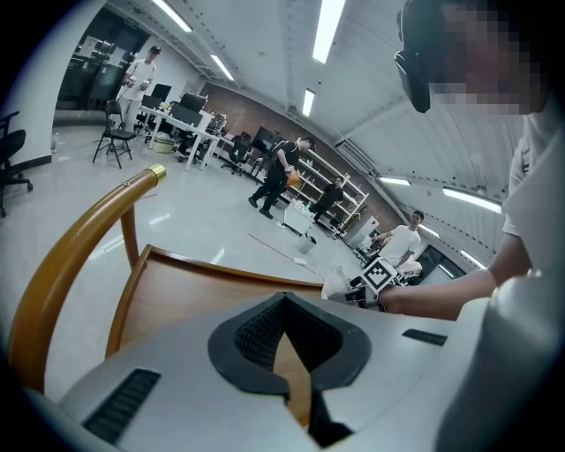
farther from camera: the spot at x=329, y=169 than the spot at x=223, y=191? Reply YES or NO. Answer: YES.
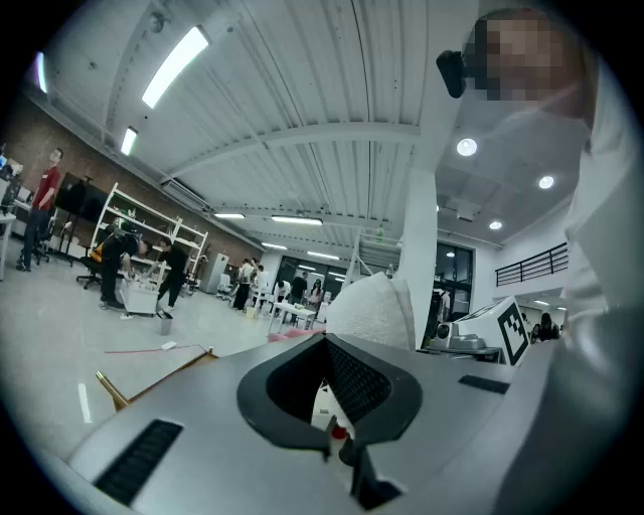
farther from camera: the spot at x=371, y=183 than the spot at x=250, y=213? Reply YES or NO. Answer: NO.
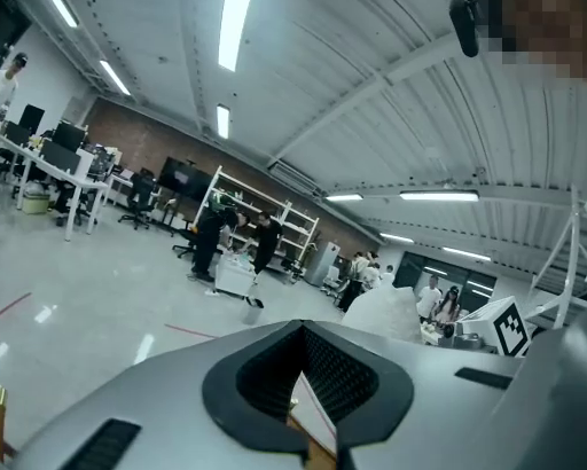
farther from camera: the spot at x=353, y=247 than the spot at x=414, y=249? Reply YES or NO. Answer: YES.
